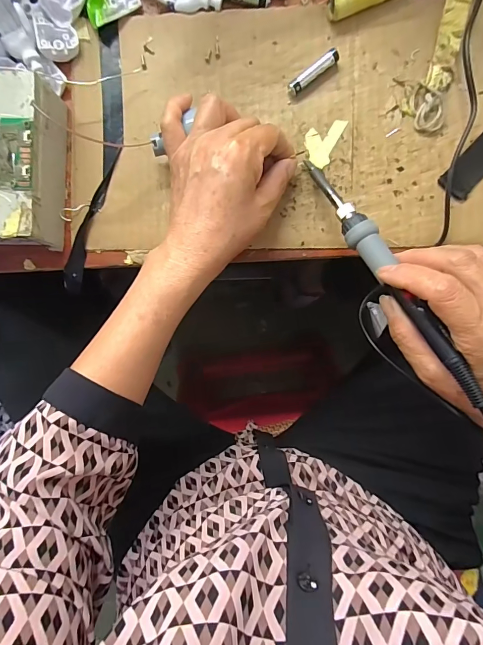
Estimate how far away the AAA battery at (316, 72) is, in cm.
30.0
